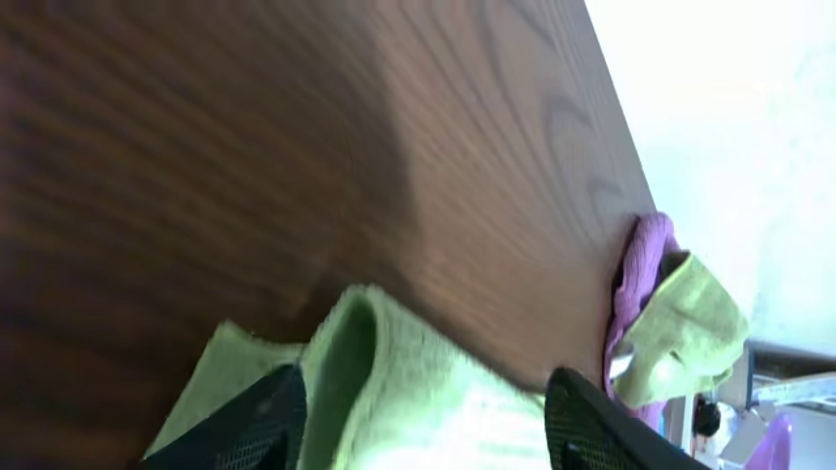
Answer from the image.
Depth-wise, along the approach, the cloth at x=431, y=411 lies in front of the fingers by 22 mm.
Seen from the wrist camera, the cloth at x=431, y=411 is offset from the fingertips by 4 mm right.
In the gripper frame, the vertical correction needed to align with the cloth at x=431, y=411 is 34 mm down.
